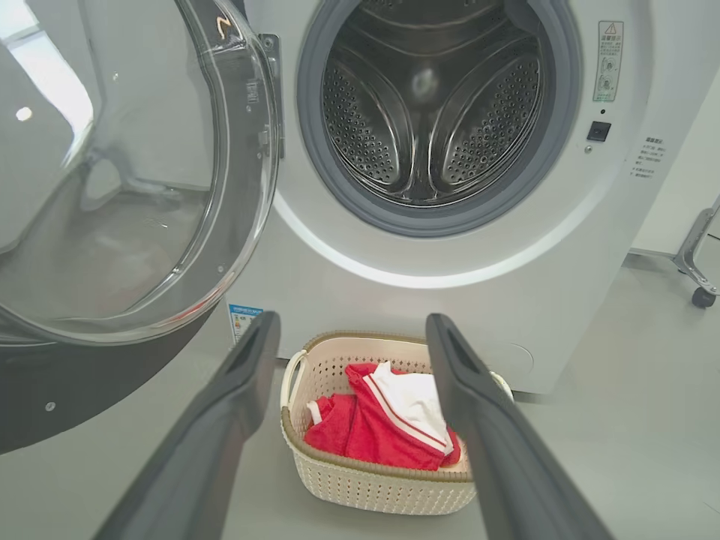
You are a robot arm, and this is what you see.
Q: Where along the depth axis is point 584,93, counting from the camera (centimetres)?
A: 41.4 cm.
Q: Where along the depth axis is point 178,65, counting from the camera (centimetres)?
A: 30.3 cm.
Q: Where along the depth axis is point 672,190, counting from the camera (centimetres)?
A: 102.9 cm.
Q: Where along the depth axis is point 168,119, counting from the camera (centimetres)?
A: 31.2 cm.
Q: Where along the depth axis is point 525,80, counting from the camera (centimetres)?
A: 68.3 cm.
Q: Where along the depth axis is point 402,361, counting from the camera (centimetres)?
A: 58.2 cm.
